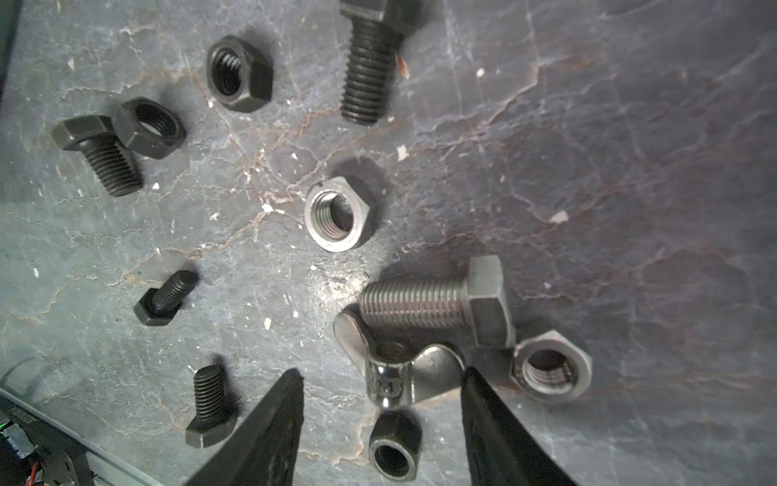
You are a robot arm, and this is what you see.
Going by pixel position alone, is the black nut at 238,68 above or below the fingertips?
In the frame, the black nut at 238,68 is above the fingertips.
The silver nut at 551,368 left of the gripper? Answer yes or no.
no
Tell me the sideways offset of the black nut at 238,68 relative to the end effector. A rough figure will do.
Roughly 5 cm to the left for the black nut at 238,68.
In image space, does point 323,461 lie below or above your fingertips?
Point 323,461 appears below the fingertips in the 2D image.
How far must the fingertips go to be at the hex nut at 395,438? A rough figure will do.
Close to 3 cm.
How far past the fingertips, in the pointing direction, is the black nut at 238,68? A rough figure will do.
Roughly 6 cm.
